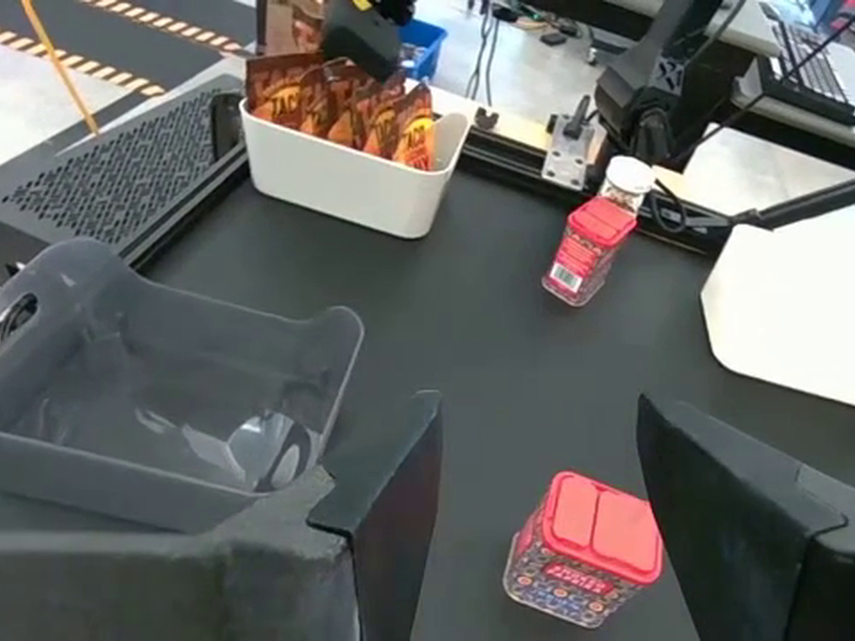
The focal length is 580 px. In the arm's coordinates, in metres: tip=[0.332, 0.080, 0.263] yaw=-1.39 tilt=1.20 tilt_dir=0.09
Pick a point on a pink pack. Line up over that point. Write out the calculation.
Pink pack: pixel (588, 547)
Spot straight below the gripper: below the image
Gap right in the image: about 0.090 m
Gap up in the image: about 0.078 m
Image right, in the arm's axes = (cos(yaw), sin(yaw)) = (cos(-1.39), sin(-1.39)) = (0.180, -0.984)
Image up, in the arm's axes = (-sin(yaw), cos(yaw)) = (0.984, 0.180)
Move = gap right * image right + gap up * image up = 0.090 * (0.180, -0.984) + 0.078 * (0.984, 0.180) = (0.093, -0.075) m
Target = tip + move = (0.332, 0.080) + (0.093, -0.075) = (0.425, 0.005) m
Distance to move = sqrt(0.093^2 + (-0.075)^2) = 0.119 m
Lined up before the move (within 0.02 m)? 0.119 >= 0.02, so no
